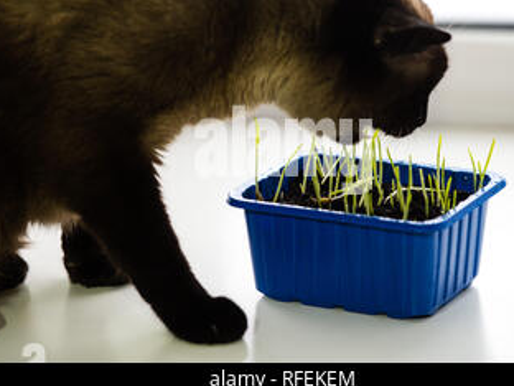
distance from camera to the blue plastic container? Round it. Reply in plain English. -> It's roughly 38in from the lens.
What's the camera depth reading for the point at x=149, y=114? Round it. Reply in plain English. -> The point at x=149, y=114 sits about 36in away.
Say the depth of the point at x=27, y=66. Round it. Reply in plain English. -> That's 36in.
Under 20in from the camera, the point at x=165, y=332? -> No
